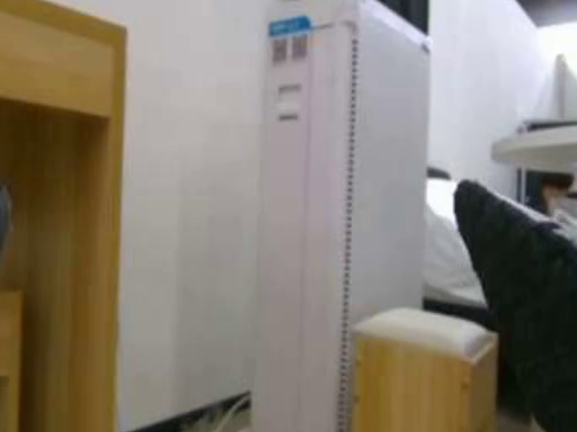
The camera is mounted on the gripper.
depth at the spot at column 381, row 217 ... 5.3 ft
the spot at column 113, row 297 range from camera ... 2.5 ft
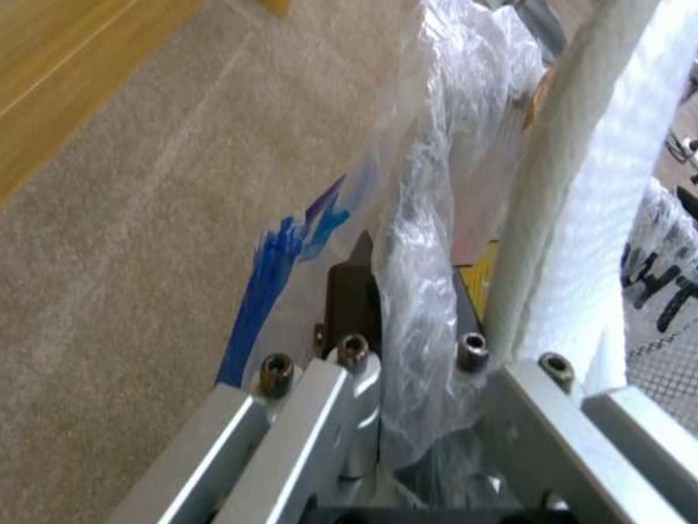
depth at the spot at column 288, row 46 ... 2.5 ft
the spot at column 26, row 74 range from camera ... 1.3 ft
